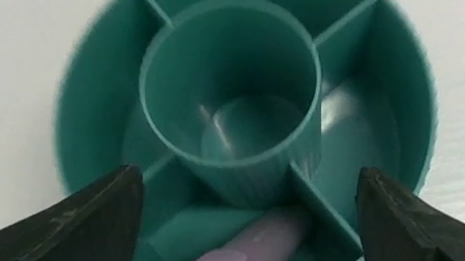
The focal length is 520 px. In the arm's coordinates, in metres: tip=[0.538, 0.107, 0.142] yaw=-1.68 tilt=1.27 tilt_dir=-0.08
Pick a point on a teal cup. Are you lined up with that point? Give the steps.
Teal cup: pixel (97, 80)
Spot straight below the gripper: (267, 217)
Offset right in the picture ≈ -0.074 m
Offset up in the picture ≈ 0.059 m
Picture right, in the arm's axes = (cos(yaw), sin(yaw)) = (cos(-1.68), sin(-1.68)) = (-0.109, -0.994)
Picture up, in the arm's axes = (-sin(yaw), cos(yaw)) = (0.994, -0.109)
Move = offset right · picture right + offset up · picture up = -0.074 · (-0.109, -0.994) + 0.059 · (0.994, -0.109) = (0.067, 0.067) m
Goal = tip + move = (0.538, 0.107) + (0.067, 0.067) = (0.605, 0.174) m
Length of the move = √(0.067² + 0.067²) = 0.095 m
Lined up (within 0.02 m)? 0.095 ≥ 0.02, so no
